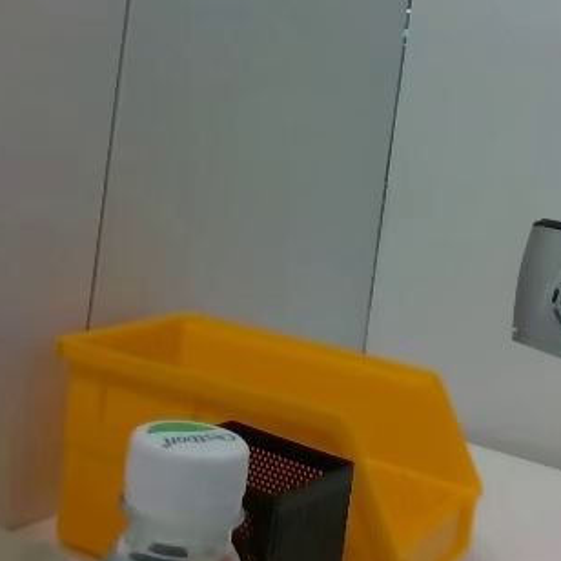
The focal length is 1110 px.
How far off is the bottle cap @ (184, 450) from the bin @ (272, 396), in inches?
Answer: 11.4
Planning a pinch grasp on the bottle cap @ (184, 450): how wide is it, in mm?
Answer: 30
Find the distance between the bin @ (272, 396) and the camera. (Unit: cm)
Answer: 56.2
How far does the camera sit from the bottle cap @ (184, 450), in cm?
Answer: 27.8
